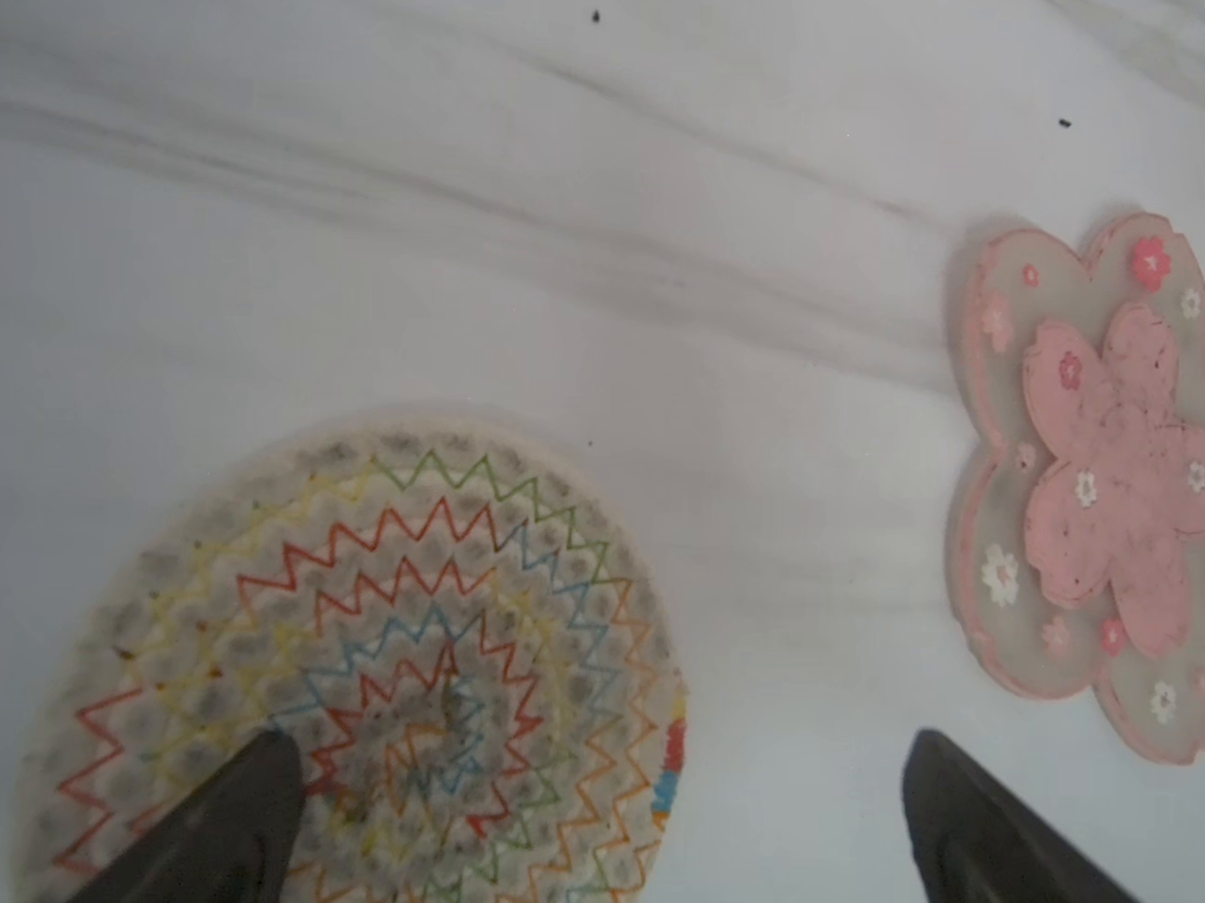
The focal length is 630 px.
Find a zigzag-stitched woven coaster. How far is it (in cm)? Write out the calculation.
Position in the image: (395, 598)
Edges: (47, 707), (685, 707)
Size in the image = 685 - 47 = 638 px
Physical size ≈ 10.6 cm
Distance from the camera = focal length · physical size / size in the image = 630 · 10.6 / 638 = 10.5 cm
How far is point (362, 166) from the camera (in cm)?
11.7
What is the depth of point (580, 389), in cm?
12.8
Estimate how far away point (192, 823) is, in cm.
7.4
